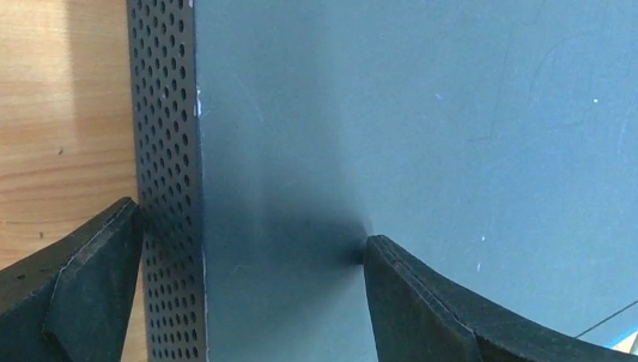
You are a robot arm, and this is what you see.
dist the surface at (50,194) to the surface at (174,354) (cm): 5.6
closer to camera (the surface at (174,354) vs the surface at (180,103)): surface at (180,103)
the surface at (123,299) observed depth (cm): 11.4
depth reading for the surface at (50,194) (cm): 13.4
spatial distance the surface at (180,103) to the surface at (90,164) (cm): 4.2
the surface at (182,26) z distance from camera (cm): 11.2
